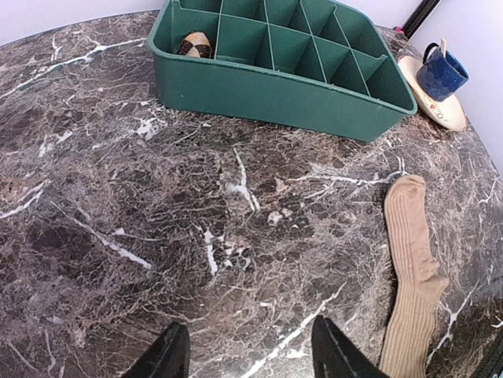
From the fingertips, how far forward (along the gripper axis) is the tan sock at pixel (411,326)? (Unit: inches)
Close to 3.7 inches.
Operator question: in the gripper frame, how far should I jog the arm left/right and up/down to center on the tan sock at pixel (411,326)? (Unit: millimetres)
It's 187 millimetres to the right and 153 millimetres down.
